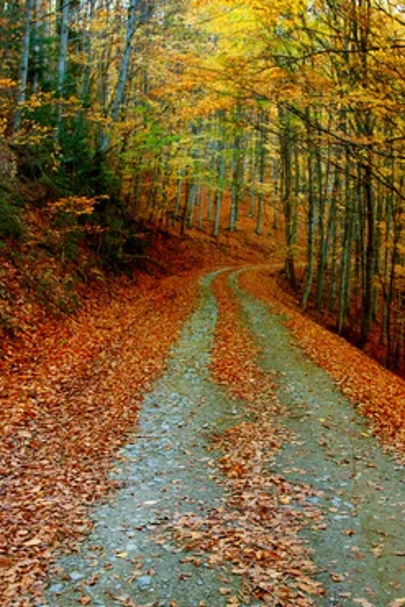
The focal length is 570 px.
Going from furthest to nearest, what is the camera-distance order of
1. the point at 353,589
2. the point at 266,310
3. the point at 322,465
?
the point at 266,310 → the point at 322,465 → the point at 353,589

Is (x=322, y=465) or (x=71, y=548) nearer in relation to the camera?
(x=71, y=548)

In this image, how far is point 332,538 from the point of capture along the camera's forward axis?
5.34 metres

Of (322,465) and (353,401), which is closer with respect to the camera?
(322,465)

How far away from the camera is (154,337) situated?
14.7 m

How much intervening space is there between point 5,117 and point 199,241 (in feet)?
76.1

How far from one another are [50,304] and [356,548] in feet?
35.8

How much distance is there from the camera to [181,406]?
31.1 ft

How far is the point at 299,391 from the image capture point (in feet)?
34.5

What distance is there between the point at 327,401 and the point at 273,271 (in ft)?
89.4

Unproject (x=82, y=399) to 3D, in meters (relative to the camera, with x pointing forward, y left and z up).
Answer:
(9.62, 2.04, -1.65)

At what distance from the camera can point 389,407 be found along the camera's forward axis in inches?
394

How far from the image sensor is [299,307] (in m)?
25.9

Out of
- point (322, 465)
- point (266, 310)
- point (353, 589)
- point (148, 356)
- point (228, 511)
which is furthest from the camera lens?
point (266, 310)

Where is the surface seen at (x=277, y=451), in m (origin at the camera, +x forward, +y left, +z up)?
(7.54, -1.03, -2.03)

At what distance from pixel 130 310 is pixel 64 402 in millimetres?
8845

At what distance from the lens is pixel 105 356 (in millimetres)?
12493

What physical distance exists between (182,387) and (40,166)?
1118cm

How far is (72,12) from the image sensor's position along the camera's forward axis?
28926 mm

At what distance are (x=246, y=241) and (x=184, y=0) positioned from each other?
19059mm

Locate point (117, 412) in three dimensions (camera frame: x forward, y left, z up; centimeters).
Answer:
(908, 138, -177)

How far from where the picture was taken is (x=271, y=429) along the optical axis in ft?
27.7

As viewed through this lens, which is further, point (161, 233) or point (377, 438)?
point (161, 233)
